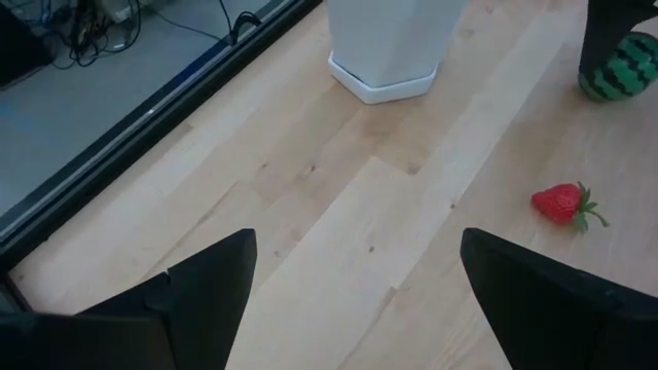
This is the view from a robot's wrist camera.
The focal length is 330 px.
Operator: Seen through the front of a slide of this image, which side holds the small red strawberry near (560, 201), right or left?
Robot: Right.
Operator: If a tool sits on the right side of the green striped toy watermelon in the camera's view and pushes it sideways, will the green striped toy watermelon move away from the gripper?
Robot: No.
Operator: Which half of the picture (left or right) would you mask so that the green striped toy watermelon disappears?
Robot: Right.
